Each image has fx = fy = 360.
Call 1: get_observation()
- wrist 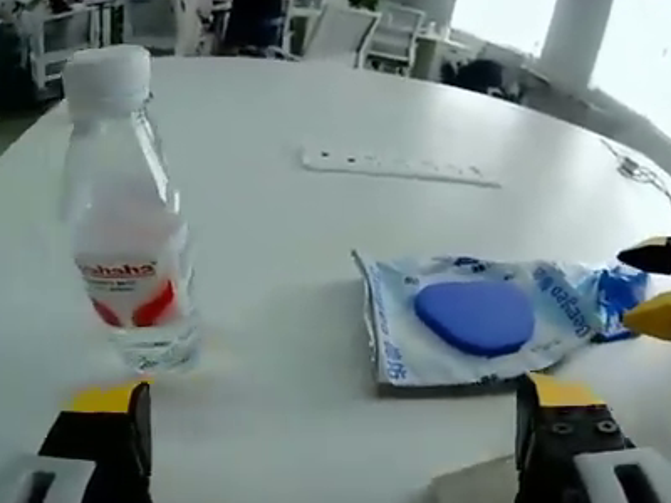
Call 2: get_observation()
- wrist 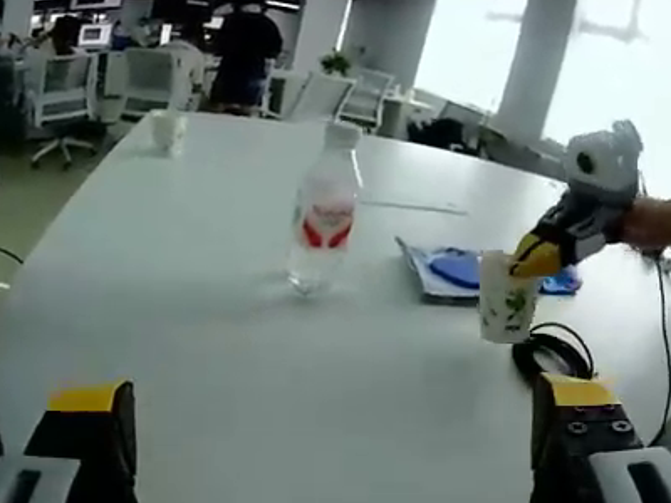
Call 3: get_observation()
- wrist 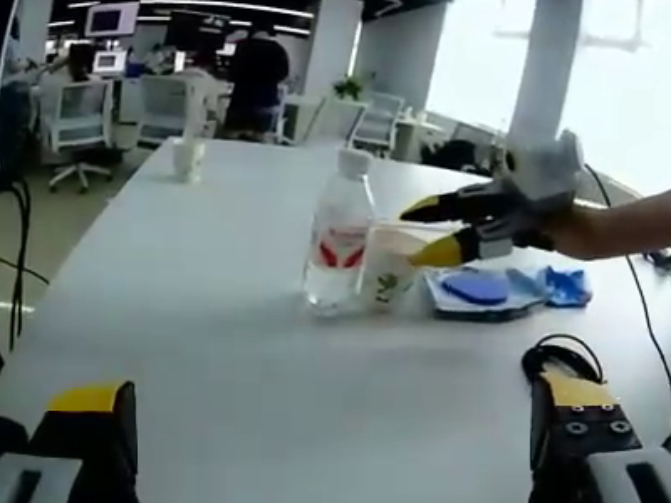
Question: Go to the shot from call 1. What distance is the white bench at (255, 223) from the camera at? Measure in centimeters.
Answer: 31.3 cm.

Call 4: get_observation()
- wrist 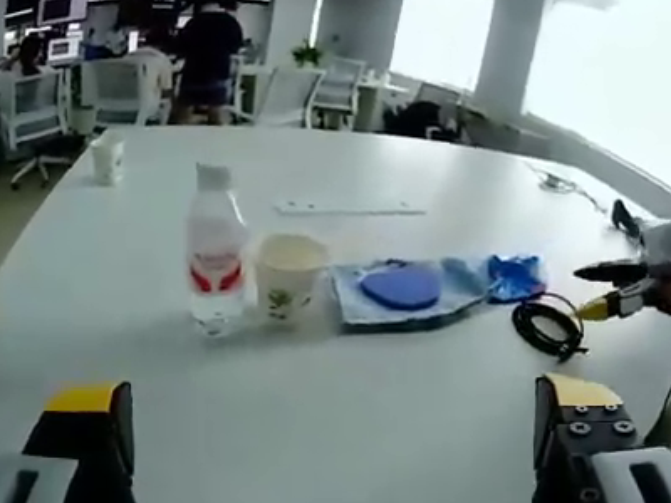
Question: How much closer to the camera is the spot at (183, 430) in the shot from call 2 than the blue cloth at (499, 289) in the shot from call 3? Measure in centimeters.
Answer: 28.0 cm.

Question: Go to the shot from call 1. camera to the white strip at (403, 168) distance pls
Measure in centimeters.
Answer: 45.1 cm.

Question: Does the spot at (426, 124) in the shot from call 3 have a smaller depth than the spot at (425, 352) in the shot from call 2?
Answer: No.

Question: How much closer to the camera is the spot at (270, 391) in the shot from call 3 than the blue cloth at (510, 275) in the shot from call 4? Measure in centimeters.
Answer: 22.9 cm.

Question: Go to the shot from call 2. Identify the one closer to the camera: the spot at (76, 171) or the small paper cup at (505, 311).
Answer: The small paper cup at (505, 311).

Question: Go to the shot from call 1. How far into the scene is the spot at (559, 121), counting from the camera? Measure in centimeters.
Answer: 104.0 cm.

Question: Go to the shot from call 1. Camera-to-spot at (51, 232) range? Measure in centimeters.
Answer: 25.0 cm.

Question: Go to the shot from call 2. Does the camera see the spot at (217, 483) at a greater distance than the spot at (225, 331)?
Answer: No.

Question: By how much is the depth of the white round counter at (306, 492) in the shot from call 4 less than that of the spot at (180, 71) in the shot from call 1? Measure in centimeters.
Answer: 43.6 cm.

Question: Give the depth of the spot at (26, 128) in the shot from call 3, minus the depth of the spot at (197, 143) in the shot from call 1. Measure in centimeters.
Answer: 170.2 cm.

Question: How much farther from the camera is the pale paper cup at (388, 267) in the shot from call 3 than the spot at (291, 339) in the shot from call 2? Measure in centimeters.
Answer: 7.7 cm.

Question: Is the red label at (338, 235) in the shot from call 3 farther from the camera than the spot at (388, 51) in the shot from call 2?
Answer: No.

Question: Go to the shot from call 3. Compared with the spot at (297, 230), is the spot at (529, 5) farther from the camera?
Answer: Yes.

